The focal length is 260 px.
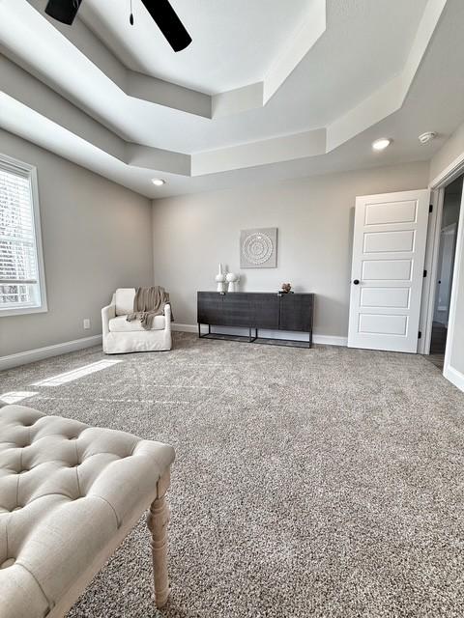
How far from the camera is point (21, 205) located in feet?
9.58

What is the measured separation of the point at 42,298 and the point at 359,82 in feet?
13.1

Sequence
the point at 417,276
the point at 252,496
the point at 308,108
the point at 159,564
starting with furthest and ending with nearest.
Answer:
the point at 417,276
the point at 308,108
the point at 252,496
the point at 159,564

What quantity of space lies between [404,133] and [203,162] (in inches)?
95.2

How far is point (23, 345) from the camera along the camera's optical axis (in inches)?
116

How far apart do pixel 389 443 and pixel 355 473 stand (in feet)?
1.28

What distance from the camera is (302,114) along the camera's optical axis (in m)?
2.78

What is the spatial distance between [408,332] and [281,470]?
9.61 feet

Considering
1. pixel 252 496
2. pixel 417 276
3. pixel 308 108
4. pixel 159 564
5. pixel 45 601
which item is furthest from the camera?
pixel 417 276

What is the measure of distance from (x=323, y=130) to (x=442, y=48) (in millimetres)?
1475

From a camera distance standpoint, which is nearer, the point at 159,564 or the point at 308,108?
the point at 159,564

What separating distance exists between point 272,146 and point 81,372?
11.4 feet

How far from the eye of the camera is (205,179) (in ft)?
12.7

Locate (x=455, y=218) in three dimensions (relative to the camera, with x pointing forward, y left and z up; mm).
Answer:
(5352, -4581, 1850)

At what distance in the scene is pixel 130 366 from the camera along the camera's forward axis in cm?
290

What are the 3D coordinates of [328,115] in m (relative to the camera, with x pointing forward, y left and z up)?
(2.82, -1.04, 2.09)

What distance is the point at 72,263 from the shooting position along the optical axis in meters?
3.47

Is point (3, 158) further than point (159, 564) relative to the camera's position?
Yes

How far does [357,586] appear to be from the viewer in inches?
32.4

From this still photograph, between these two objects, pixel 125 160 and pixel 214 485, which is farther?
pixel 125 160

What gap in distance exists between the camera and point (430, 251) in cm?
325

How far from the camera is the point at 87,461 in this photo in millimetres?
722

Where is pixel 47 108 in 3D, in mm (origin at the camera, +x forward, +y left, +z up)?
(2426, 1709, 1861)
